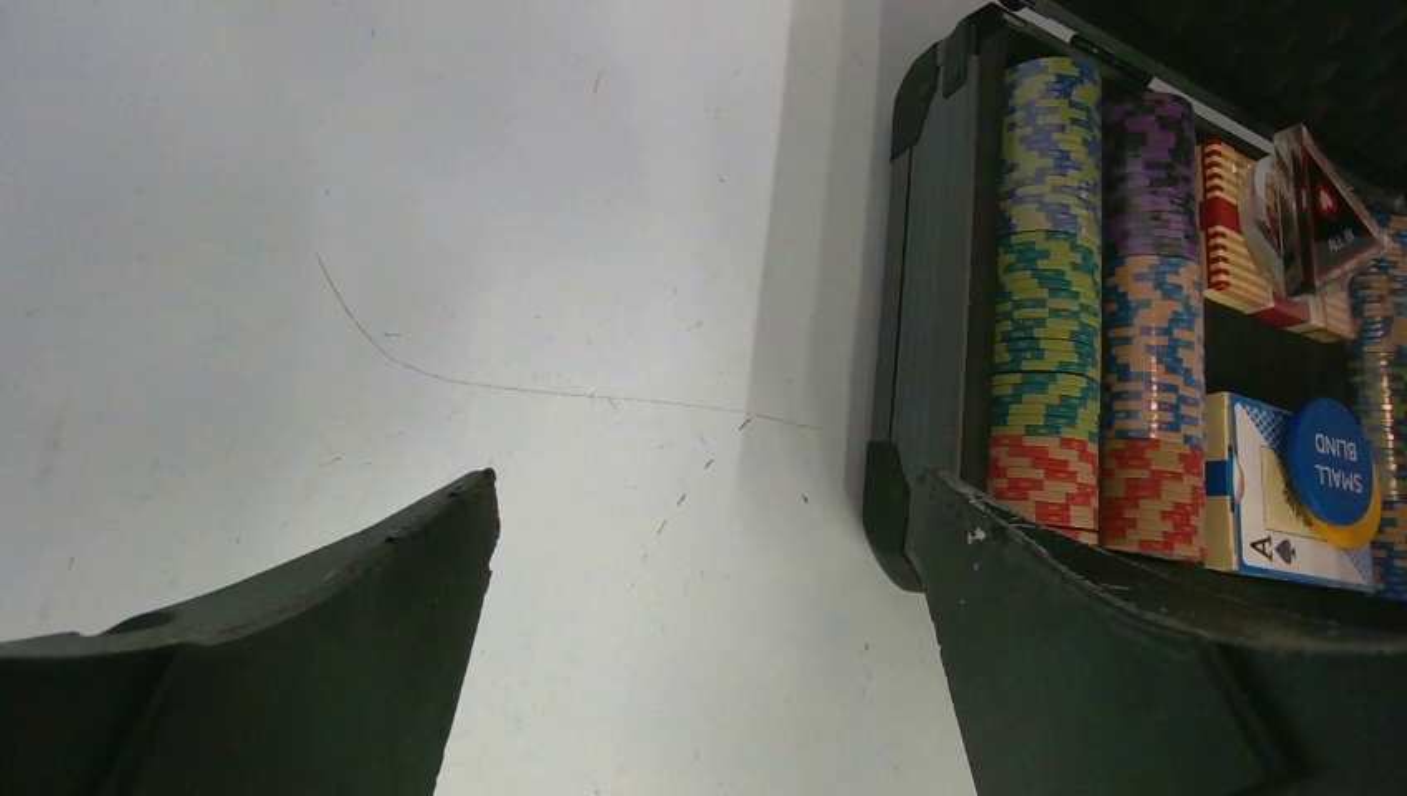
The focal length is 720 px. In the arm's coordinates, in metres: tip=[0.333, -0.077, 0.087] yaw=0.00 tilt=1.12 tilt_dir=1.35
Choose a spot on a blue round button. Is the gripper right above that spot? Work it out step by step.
Blue round button: at (1326, 443)
Where the gripper would land: (598, 507)
Error right in the picture: about 0.261 m
Error up in the picture: about 0.025 m
Picture right, in the arm's axes = (cos(yaw), sin(yaw)) = (cos(0.00), sin(0.00)) = (1.000, 0.000)
Picture up, in the arm's axes = (-sin(yaw), cos(yaw)) = (0.000, 1.000)
Move = error right * picture right + error up * picture up = 0.261 * (1.000, 0.000) + 0.025 * (0.000, 1.000) = (0.261, 0.025) m
New position = tip + move = (0.333, -0.077) + (0.261, 0.025) = (0.594, -0.052) m
Length of the move = sqrt(0.261^2 + 0.025^2) = 0.262 m
Lined up (within 0.02 m)? 0.262 >= 0.02, so no
